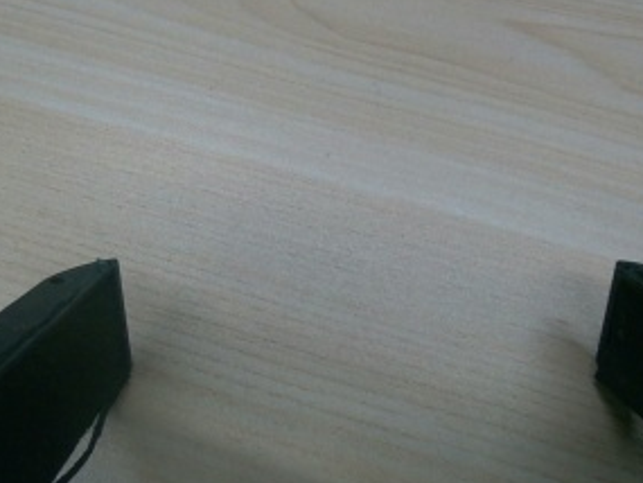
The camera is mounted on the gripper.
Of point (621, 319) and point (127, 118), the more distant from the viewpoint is point (127, 118).
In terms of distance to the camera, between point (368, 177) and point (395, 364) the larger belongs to point (368, 177).
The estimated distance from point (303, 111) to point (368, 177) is 1.0 inches.
